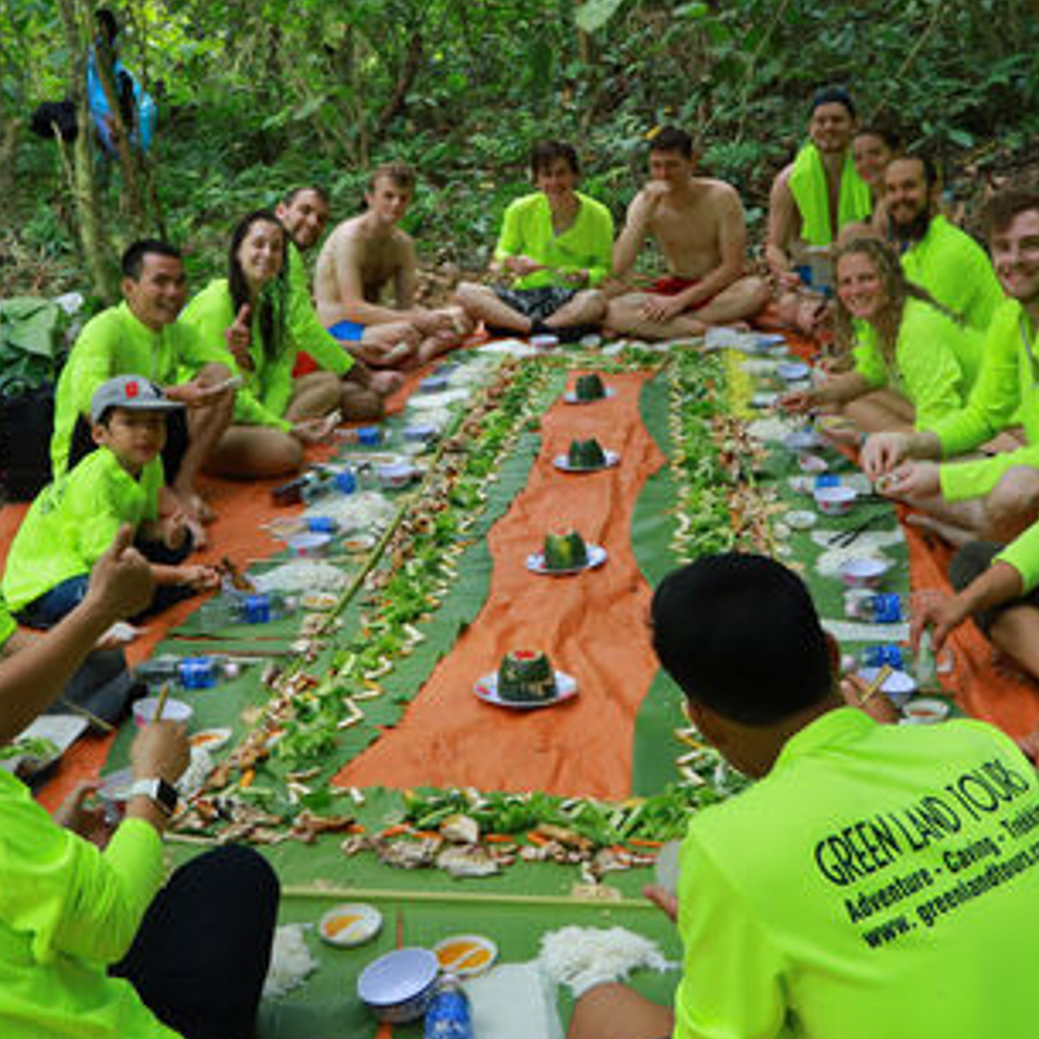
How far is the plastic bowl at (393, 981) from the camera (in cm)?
238.5
